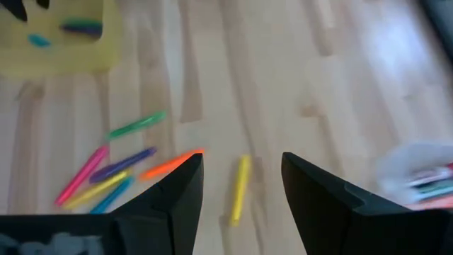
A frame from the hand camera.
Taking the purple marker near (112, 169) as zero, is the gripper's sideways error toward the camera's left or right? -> Right
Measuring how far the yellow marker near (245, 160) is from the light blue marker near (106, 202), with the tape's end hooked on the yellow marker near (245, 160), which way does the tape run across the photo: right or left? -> Left
